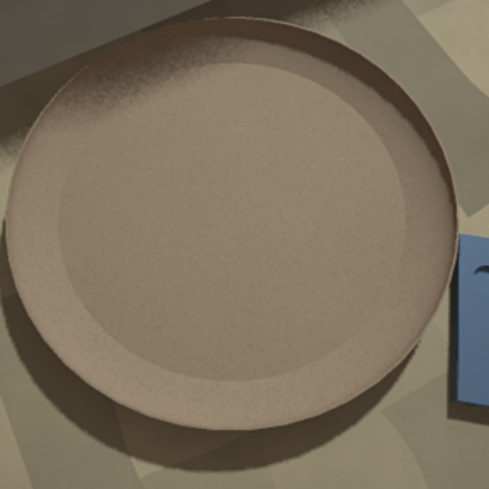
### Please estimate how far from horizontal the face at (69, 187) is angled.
1°

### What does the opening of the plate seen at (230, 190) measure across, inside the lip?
24 cm

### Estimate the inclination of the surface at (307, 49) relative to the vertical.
56°

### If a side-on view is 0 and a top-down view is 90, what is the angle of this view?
70°

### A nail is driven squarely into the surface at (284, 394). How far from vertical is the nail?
26°

